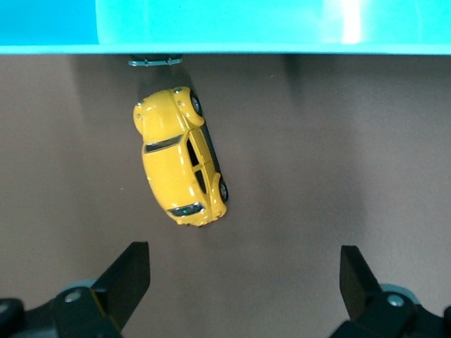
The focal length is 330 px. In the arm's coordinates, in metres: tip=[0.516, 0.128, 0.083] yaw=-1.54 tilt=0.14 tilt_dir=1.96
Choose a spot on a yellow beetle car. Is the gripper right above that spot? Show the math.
Yellow beetle car: at (188, 184)
Spot straight below the gripper: (268, 203)
Offset right in the image ≈ -0.051 m
Offset up in the image ≈ 0.023 m
Image right, in the arm's axes = (cos(yaw), sin(yaw)) = (cos(-1.54), sin(-1.54)) = (0.031, -1.000)
Image up, in the arm's axes = (-sin(yaw), cos(yaw)) = (1.000, 0.031)
Move = offset right * image right + offset up * image up = -0.051 * (0.031, -1.000) + 0.023 * (1.000, 0.031) = (0.021, 0.052) m
New position = tip + move = (0.516, 0.128) + (0.021, 0.052) = (0.537, 0.180) m
Distance to move = sqrt(0.021^2 + 0.052^2) = 0.056 m
Lined up (within 0.02 m)? 0.056 >= 0.02, so no
